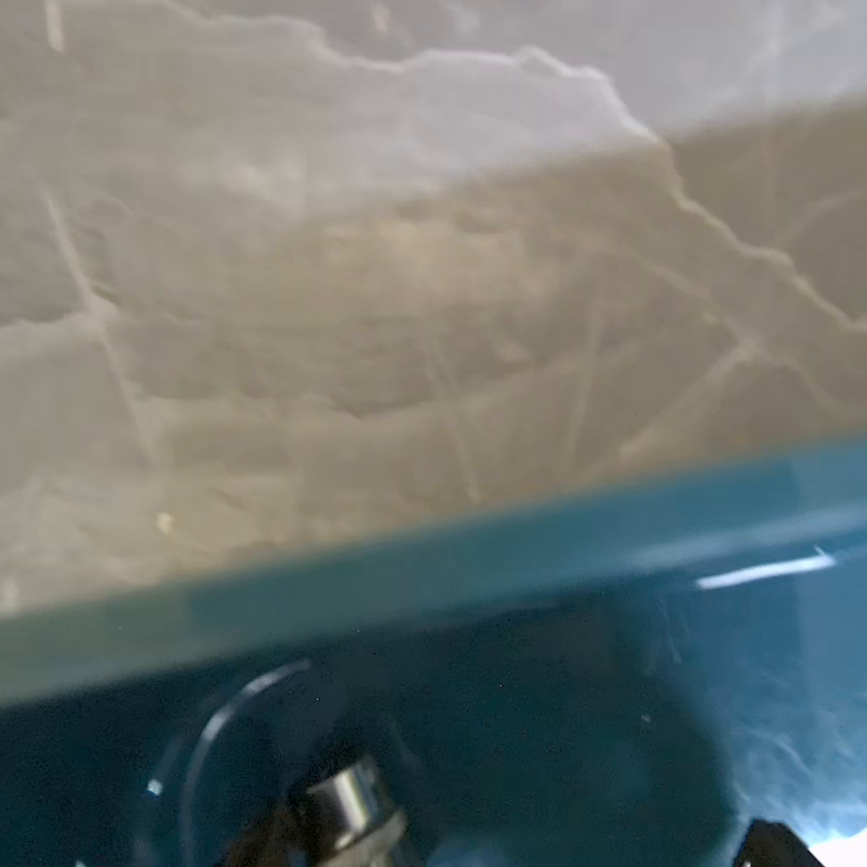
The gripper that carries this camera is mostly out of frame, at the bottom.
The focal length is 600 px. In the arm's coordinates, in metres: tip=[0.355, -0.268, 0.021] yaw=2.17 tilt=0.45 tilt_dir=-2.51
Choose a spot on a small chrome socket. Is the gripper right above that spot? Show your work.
Small chrome socket: pixel (362, 851)
Going straight down, the gripper lands at: (510, 830)
Offset right in the image ≈ -0.023 m
Offset up in the image ≈ 0.000 m
Image right, in the arm's axes = (cos(yaw), sin(yaw)) = (cos(2.17), sin(2.17)) = (-0.564, 0.826)
Image up, in the arm's axes = (-sin(yaw), cos(yaw)) = (-0.826, -0.564)
Move = offset right × image right + offset up × image up = -0.023 × (-0.564, 0.826) + 0.000 × (-0.826, -0.564) = (0.013, -0.019) m
Goal = tip + move = (0.355, -0.268) + (0.013, -0.019) = (0.368, -0.287) m
Length of the move = √(0.013² + (-0.019)²) = 0.023 m
Lined up (within 0.02 m)? 0.023 ≥ 0.02, so no
